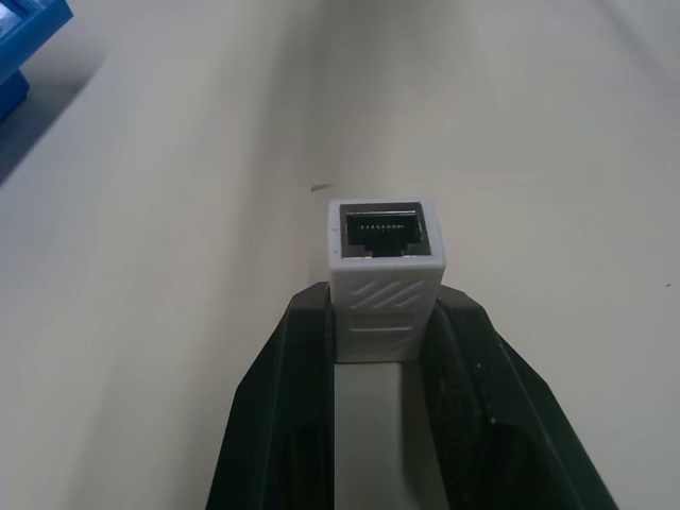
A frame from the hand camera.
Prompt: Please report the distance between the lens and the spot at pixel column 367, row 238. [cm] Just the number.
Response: 7.8

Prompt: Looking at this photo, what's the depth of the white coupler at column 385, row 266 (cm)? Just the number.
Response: 7.2

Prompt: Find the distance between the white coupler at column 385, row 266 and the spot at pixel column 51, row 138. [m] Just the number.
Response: 0.146

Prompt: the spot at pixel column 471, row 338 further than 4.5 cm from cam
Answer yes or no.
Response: yes

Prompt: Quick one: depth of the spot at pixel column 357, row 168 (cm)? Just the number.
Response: 13.9

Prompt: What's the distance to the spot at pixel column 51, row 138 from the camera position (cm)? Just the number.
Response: 15.2

